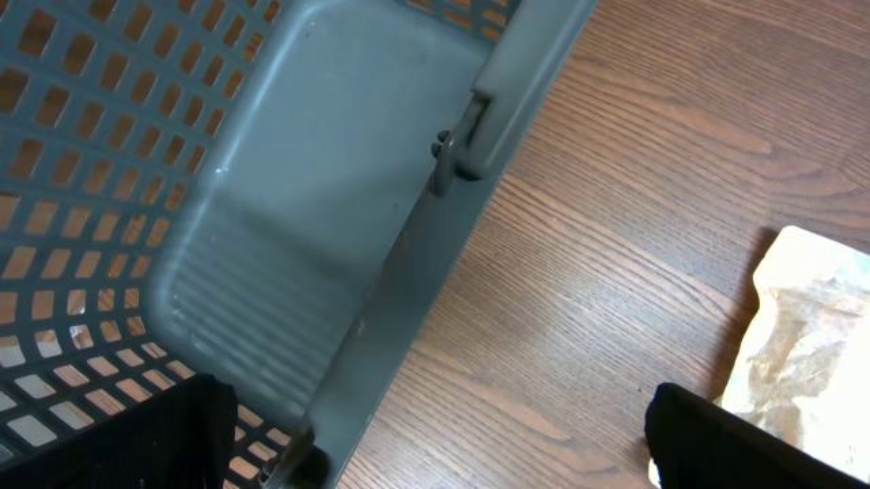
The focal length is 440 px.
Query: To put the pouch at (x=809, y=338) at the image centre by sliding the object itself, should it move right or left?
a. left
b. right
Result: a. left
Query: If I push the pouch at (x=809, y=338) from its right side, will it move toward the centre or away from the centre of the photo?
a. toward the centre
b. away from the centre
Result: a. toward the centre
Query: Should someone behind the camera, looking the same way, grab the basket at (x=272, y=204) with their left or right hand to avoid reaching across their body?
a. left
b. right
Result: a. left
